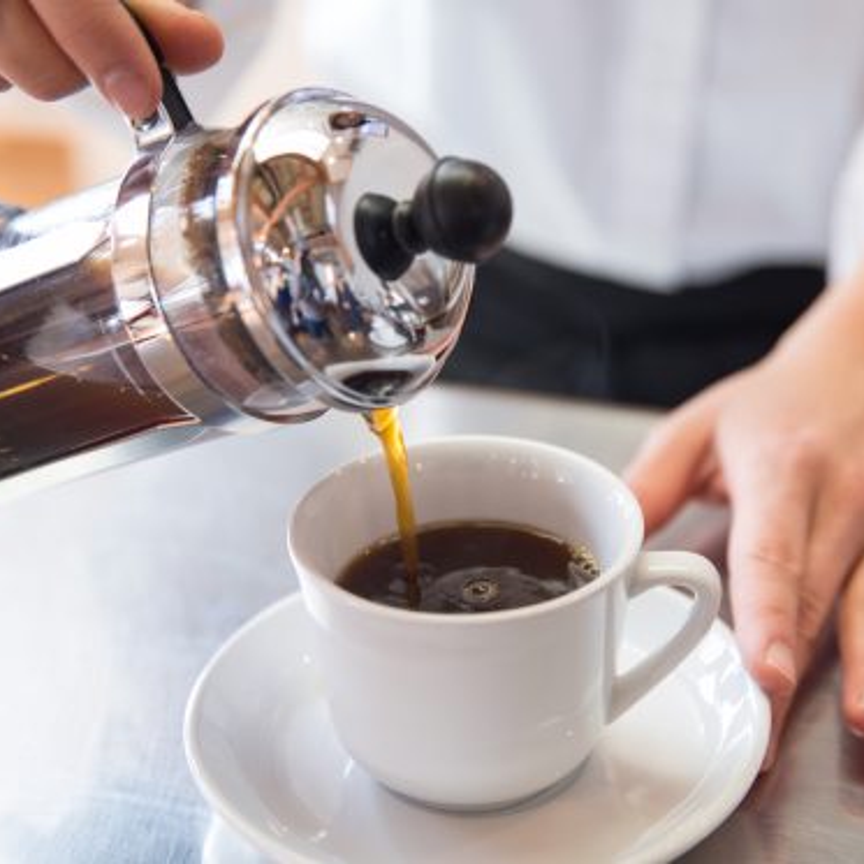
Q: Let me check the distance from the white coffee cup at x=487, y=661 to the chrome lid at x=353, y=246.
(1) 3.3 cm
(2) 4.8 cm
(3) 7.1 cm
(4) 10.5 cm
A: 4
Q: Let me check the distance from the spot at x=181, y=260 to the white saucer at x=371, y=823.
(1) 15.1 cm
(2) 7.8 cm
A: 1
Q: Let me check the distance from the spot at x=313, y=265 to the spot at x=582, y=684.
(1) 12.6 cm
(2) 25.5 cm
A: 1
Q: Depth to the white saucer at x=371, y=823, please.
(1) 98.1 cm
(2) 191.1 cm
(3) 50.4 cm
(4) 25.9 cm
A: 3
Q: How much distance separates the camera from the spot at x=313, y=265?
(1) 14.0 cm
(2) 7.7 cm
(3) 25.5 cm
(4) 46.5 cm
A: 4
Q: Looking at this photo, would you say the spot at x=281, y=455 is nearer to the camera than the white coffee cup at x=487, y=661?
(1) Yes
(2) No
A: 2
